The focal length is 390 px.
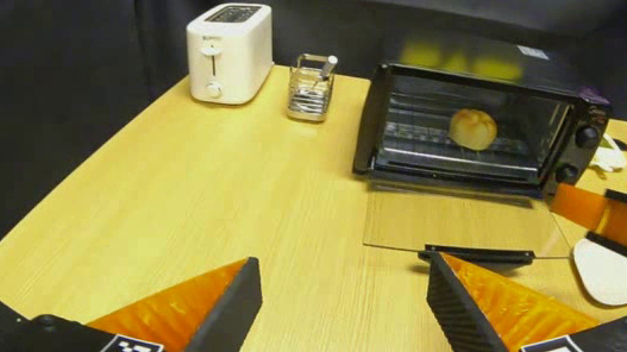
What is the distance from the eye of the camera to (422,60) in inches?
16.59

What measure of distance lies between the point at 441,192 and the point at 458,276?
396 millimetres

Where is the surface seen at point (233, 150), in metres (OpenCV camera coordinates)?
(-0.117, -0.040, 0.548)

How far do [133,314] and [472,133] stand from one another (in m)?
0.493

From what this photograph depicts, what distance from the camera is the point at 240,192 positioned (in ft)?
1.582

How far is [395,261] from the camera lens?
1.355 feet

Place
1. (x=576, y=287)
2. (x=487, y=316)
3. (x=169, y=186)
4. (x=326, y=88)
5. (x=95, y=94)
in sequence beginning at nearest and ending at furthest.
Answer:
1. (x=487, y=316)
2. (x=576, y=287)
3. (x=169, y=186)
4. (x=326, y=88)
5. (x=95, y=94)

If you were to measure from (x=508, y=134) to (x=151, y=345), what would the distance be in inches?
21.33

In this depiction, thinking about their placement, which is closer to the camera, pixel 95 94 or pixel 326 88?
pixel 326 88

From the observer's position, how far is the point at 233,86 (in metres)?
0.612

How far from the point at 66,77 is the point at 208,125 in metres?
0.418

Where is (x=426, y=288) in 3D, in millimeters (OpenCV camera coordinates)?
(116, 141, 381)

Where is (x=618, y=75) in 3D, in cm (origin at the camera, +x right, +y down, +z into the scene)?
(79.3, -25.7, 72.5)

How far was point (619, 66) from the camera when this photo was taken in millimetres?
709

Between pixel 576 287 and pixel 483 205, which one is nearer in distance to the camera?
pixel 576 287

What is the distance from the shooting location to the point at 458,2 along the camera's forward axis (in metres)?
0.730

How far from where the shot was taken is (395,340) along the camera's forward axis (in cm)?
32.9

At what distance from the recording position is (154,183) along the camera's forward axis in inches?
18.64

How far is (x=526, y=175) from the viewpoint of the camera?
47.4cm

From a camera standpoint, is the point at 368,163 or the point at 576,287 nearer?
the point at 576,287

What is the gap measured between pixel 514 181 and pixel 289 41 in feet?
2.026

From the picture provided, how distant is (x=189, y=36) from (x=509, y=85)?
0.487 m

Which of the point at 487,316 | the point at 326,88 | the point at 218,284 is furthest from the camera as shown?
the point at 326,88
